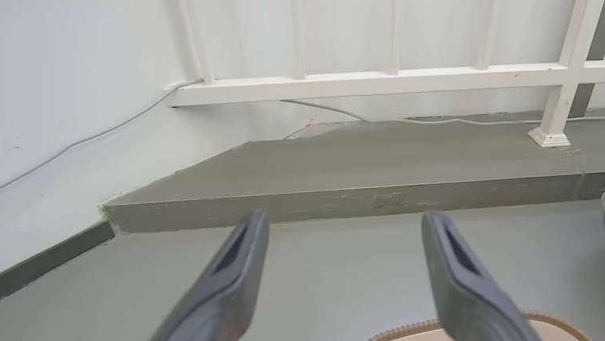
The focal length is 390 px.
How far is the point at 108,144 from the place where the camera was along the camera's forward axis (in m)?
0.761

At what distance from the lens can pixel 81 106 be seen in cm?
70.8

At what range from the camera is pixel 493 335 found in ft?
0.220

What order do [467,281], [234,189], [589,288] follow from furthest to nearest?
1. [234,189]
2. [589,288]
3. [467,281]

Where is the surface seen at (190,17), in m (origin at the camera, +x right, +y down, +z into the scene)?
(-0.206, -0.280, 0.749)

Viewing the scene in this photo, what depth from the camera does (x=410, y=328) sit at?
16.56 inches

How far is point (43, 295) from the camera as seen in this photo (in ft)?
2.301

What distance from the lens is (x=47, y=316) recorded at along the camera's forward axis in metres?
0.657

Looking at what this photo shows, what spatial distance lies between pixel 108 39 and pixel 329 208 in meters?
0.503

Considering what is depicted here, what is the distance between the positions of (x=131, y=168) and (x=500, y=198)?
0.769 m

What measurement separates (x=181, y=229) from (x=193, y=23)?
16.00 inches

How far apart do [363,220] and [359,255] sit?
0.348 feet

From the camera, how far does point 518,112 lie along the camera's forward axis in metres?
1.041

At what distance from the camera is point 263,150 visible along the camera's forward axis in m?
0.954

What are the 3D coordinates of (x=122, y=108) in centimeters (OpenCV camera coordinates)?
(-33.7, -11.6, 75.7)

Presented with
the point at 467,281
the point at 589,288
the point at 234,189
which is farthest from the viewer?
the point at 234,189

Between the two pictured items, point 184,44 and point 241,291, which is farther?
point 184,44

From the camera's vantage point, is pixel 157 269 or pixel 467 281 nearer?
pixel 467 281

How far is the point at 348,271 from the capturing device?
0.683 meters

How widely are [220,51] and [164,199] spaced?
334 millimetres

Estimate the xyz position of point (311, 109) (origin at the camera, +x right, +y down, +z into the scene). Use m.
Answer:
(0.024, -0.160, 1.039)

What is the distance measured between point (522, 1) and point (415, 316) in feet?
2.716
